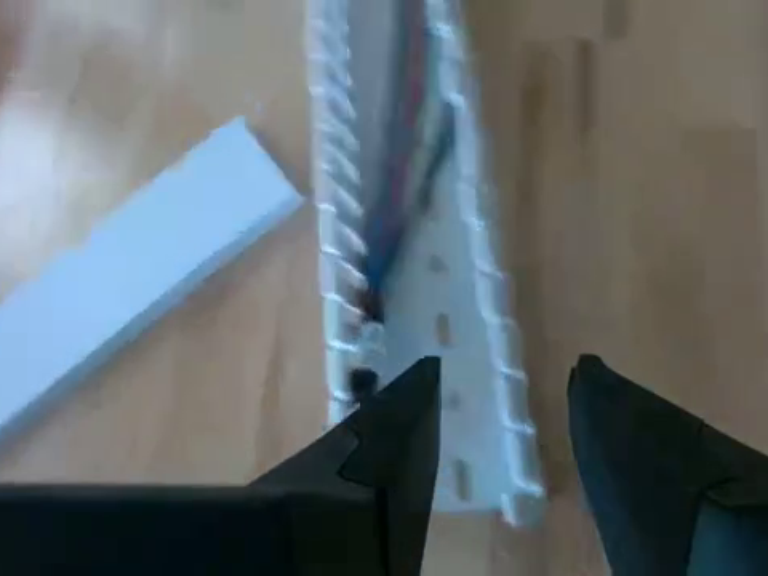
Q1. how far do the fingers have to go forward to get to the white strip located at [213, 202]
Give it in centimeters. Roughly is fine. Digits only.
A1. 12

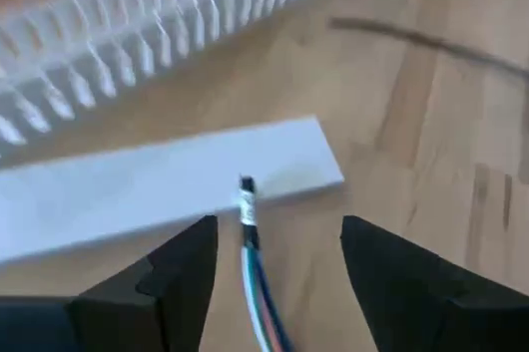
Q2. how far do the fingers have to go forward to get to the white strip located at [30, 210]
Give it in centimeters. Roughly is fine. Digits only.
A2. 6

